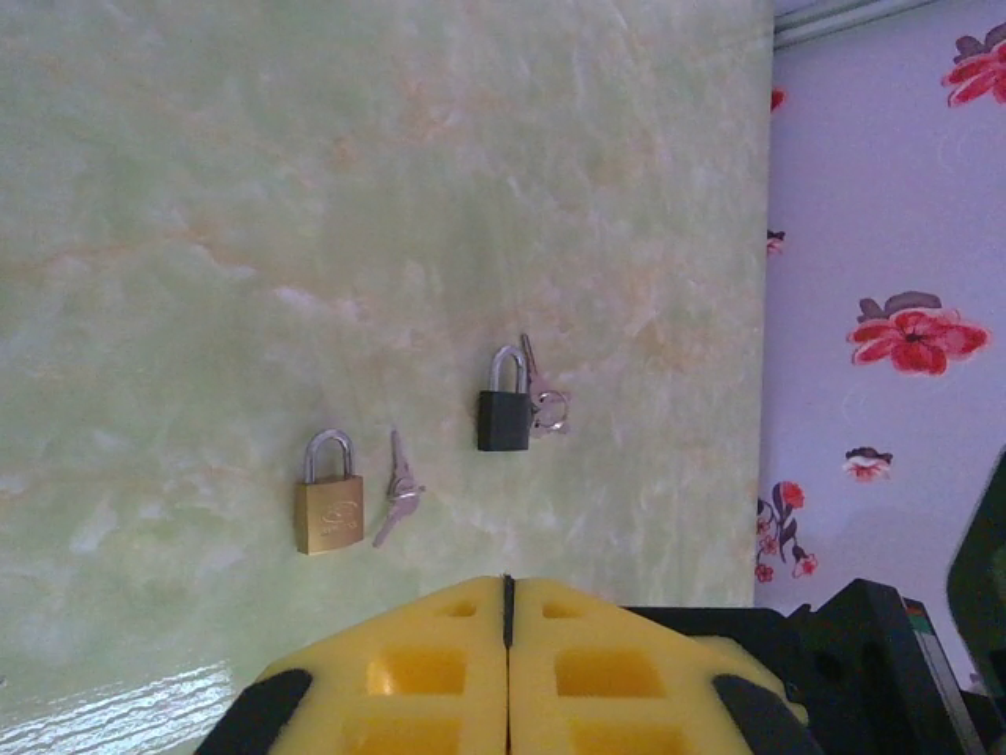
Q: Suppose a toy car drives from the brass padlock seen at column 327, row 507 straight to the photo's left side. Does it have to cross the middle of the photo?
A: No
Q: To move the brass padlock seen at column 327, row 507 away from the middle of the image, do I slide it left or right?
A: Left
